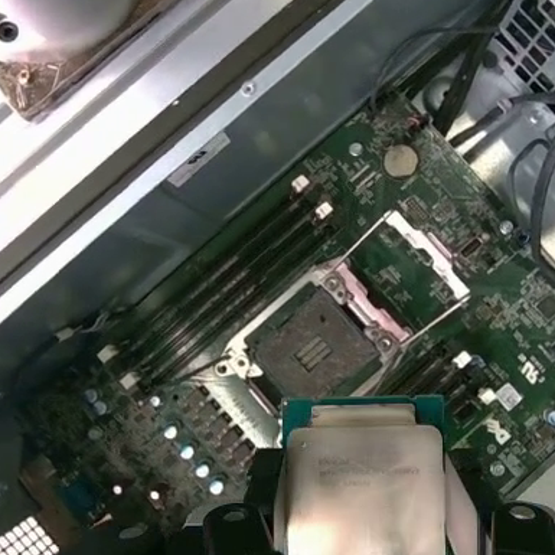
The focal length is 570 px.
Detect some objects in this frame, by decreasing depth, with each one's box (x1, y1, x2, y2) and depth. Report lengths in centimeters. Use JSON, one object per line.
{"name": "black cable", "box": [395, 36, 469, 118], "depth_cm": 36.2}
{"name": "black cable", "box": [368, 26, 496, 115], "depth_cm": 33.9}
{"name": "black cable", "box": [10, 310, 125, 395], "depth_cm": 31.5}

